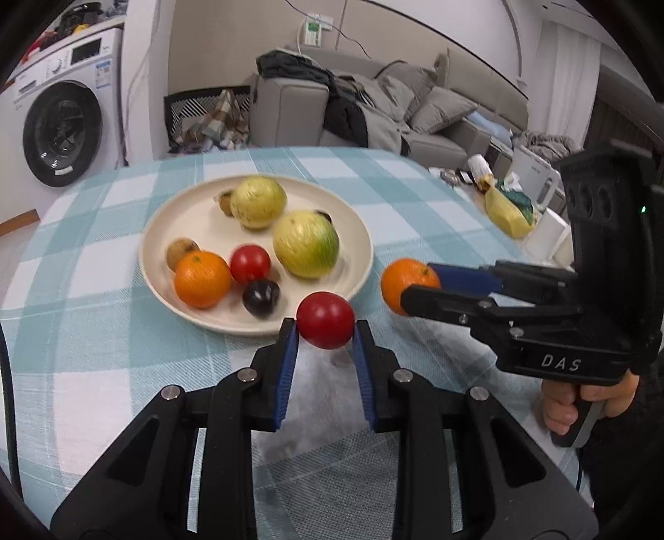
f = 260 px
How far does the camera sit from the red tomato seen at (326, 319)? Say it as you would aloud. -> One hundred eleven millimetres.
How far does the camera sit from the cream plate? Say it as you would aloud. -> Two hundred twenty-seven millimetres.
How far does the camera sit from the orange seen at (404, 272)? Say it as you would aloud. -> One hundred fifty-one millimetres.
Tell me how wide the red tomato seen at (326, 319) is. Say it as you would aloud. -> Twenty-seven millimetres.
